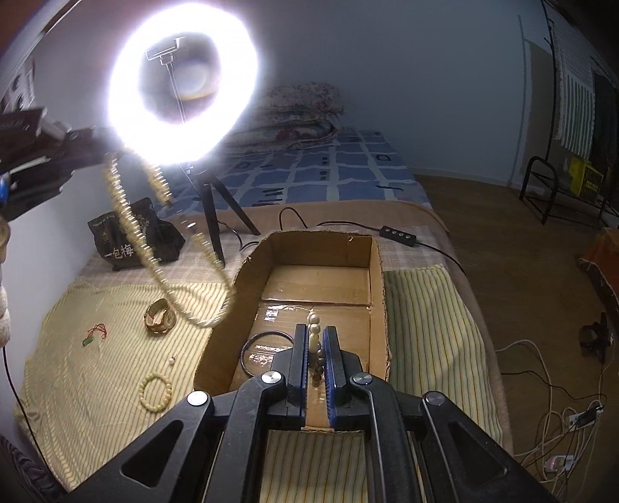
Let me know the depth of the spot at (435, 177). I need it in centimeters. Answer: roughly 146.1 cm
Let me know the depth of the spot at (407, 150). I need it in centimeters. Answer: roughly 140.4 cm
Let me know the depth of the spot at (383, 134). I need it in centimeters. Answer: roughly 135.4 cm
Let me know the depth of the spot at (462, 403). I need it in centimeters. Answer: roughly 19.7 cm
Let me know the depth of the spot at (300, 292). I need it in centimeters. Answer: roughly 34.2 cm
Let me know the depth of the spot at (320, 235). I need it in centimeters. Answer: roughly 35.2 cm
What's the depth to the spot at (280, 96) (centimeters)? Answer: roughly 83.6 cm
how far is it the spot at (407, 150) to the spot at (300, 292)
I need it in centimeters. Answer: roughly 152.1 cm
